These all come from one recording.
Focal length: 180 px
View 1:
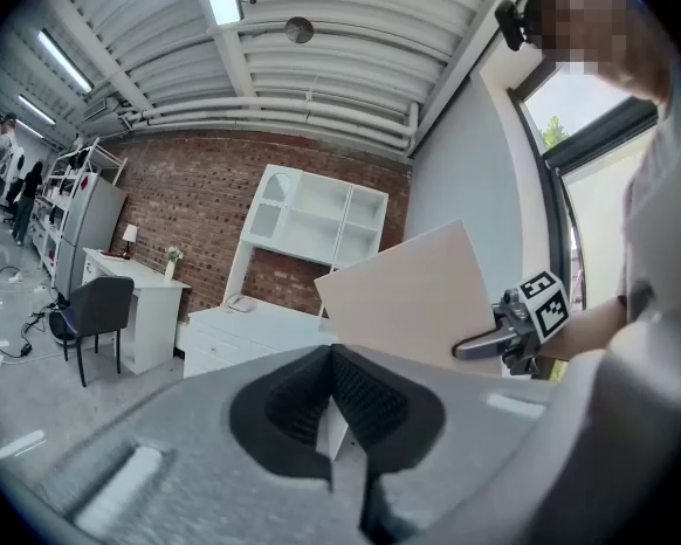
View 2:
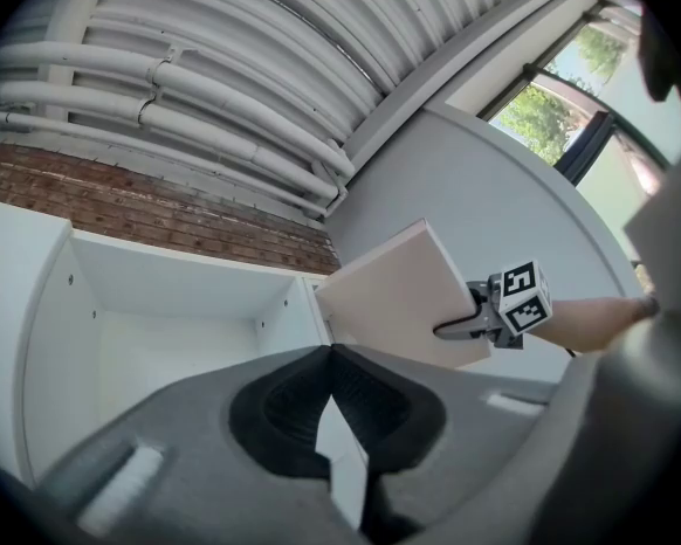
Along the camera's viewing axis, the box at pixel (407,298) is 28.0 cm out.
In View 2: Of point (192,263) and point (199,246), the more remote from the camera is point (199,246).
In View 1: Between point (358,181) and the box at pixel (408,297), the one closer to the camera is the box at pixel (408,297).
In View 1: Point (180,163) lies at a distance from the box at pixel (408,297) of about 262.9 cm.
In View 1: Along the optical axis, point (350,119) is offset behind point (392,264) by 119.4 cm.
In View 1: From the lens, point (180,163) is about 139.1 cm away.
